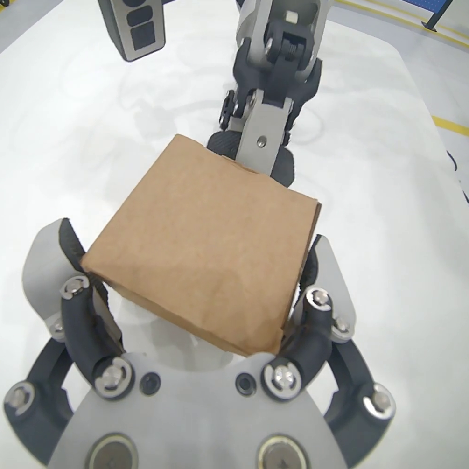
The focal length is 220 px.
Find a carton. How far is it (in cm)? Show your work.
Location: (206, 255)
Edges: (123, 203), (295, 286)
Apparent size = sqrt((295 - 123)^2 + (286 - 203)^2) = 191 px
True size: about 8.3 cm
Distance = focal length * true size / apparent size = 220 * 8.3 / 191 = 9.6 cm
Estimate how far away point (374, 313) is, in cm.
17.1
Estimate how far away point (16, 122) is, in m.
0.210
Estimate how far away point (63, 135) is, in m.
0.210
